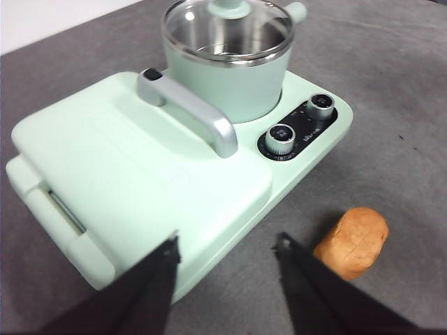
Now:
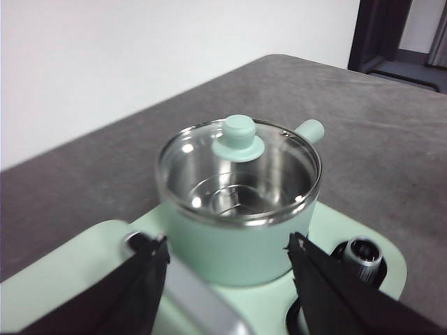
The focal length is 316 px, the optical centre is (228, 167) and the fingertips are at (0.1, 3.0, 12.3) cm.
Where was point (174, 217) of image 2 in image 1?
[179, 62]
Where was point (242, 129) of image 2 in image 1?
out of view
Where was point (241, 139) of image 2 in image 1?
[231, 1]
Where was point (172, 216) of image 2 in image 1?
[178, 61]
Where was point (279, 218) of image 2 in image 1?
[257, 61]
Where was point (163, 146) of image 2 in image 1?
[168, 8]
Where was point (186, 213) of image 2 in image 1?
[189, 56]
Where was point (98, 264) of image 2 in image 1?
[121, 96]
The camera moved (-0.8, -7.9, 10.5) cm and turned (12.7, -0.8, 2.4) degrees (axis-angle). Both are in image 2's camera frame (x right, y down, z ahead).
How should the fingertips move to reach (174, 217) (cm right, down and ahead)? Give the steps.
Match in image 1: (179, 62)
Lens distortion: small
Corrected for the turn = (179, 62) rotated by (-12.7, 0.8, -2.4) degrees = (183, 138)
Parallax in y = 138 - 217 = -79 px
Pixels from centre = 138 - 167 = -29 px
Depth = (focal length * move down - pixels from centre * move ahead) / parallax = (316 * (-7.9) - (-29) * 10.5) / (-79) = (-2496.4 - (-304.5)) / (-79) = -2191.9 / (-79) = 27.7 cm
Right of the camera = (x - centre x) * depth / focal length = (174 - 228) * 27.7 / 316 = -4.7 cm
Down from the camera = (y - centre y) * depth / focal length = (217 - 167) * 27.7 / 316 = 4.4 cm
Offset = (right, down, depth) - fingertips = (-4.7, 4.4, 27.7) - (0.1, 3.0, 12.3) = (-4.8, 1.4, 15.4) cm
Between the fingers? no
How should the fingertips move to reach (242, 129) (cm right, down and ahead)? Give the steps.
Match in image 1: out of view, so can't triangulate
Depth ≈ 28.1 cm
Right of the camera = (x - centre x) * depth / focal length = (242 - 228) * 28.1 / 316 = 1.2 cm
Down from the camera = (y - centre y) * depth / focal length = (129 - 167) * 28.1 / 316 = -3.4 cm
Offset = (right, down, depth) - fingertips = (1.2, -3.4, 28.1) - (0.1, 3.0, 12.3) = (1.1, -6.4, 15.8) cm
Between the fingers? no
